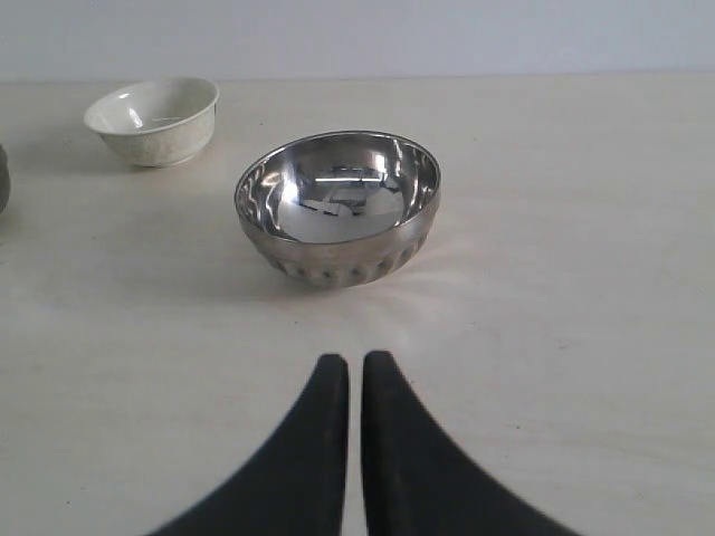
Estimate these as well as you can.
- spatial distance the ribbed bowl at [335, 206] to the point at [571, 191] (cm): 19.7
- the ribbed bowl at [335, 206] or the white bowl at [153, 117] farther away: white bowl
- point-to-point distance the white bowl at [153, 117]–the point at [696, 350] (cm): 51.6
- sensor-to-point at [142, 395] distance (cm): 32.2
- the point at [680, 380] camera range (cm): 29.8
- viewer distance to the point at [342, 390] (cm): 9.9
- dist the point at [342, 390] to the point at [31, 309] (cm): 36.8
